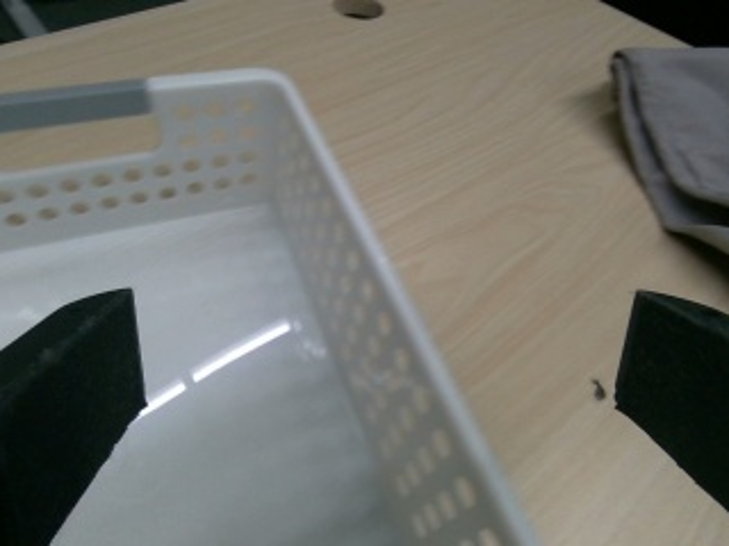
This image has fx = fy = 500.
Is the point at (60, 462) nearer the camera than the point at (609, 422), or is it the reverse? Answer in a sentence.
Comparing the point at (60, 462) and the point at (609, 422), the smaller distance from the camera belongs to the point at (60, 462).
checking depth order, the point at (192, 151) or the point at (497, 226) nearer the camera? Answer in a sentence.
The point at (192, 151) and the point at (497, 226) differ in depth, and the closer of them is the point at (192, 151).
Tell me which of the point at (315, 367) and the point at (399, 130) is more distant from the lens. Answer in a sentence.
Of the point at (315, 367) and the point at (399, 130), the camera is farther from the point at (399, 130).
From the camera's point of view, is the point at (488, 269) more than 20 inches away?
Nope
